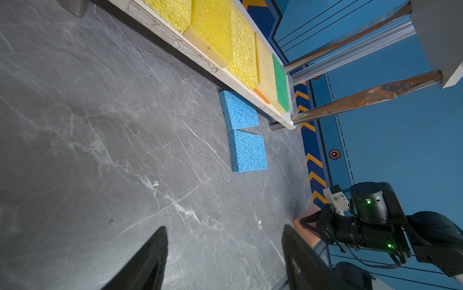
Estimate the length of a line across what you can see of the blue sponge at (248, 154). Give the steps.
Physical span: about 7.5 cm
Edges: (246, 132), (250, 170)
Span in the image = sqrt((250 - 246)^2 + (170 - 132)^2) = 38 px
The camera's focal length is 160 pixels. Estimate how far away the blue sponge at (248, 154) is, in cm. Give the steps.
Depth = focal length * physical span / span in the image = 160 * 7.5 / 38 = 31.6 cm
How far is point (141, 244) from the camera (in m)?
0.171
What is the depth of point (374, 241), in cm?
32.2
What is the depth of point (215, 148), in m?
0.285
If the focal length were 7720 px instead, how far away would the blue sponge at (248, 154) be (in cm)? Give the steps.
Depth = focal length * physical span / span in the image = 7720 * 7.5 / 38 = 1523.7 cm
